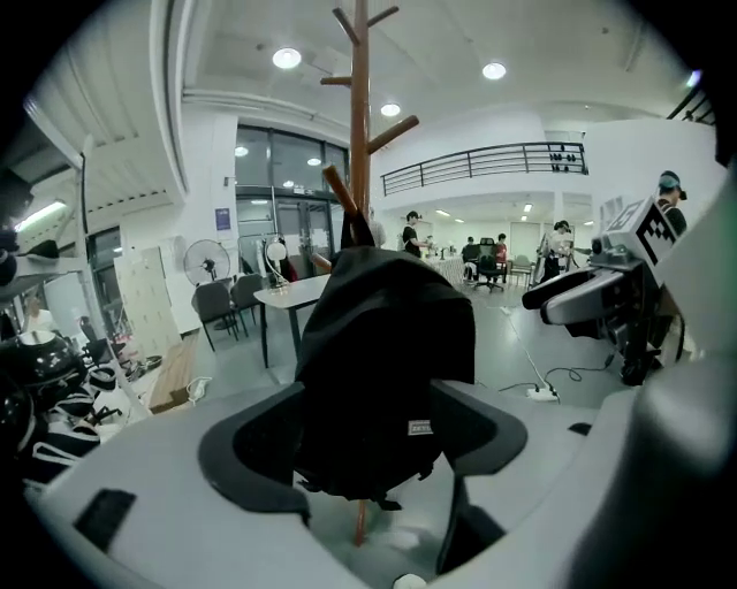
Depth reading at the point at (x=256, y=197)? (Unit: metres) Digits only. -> 3.45
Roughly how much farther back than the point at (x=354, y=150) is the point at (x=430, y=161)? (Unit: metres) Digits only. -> 4.18
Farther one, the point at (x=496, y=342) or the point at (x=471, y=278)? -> point at (x=471, y=278)
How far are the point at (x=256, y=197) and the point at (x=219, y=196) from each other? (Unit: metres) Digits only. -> 0.91
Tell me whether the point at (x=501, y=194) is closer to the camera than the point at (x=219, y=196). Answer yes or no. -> No.
